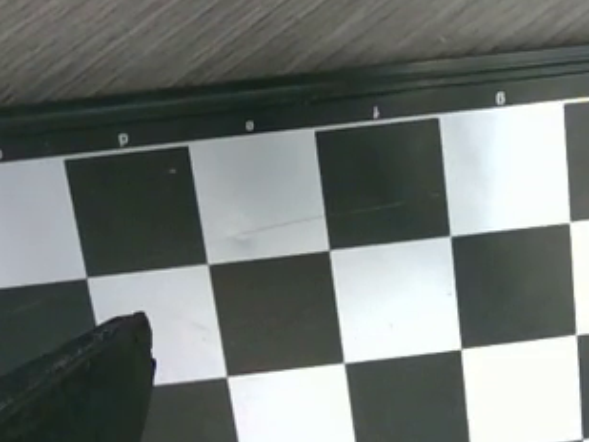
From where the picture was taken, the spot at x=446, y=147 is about 23.2 cm away.
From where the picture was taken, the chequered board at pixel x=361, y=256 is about 24.1 cm away.
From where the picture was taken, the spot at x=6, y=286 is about 25.2 cm away.
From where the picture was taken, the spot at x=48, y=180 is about 24.4 cm away.
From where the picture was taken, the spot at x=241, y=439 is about 25.6 cm away.
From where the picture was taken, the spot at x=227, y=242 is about 24.3 cm away.
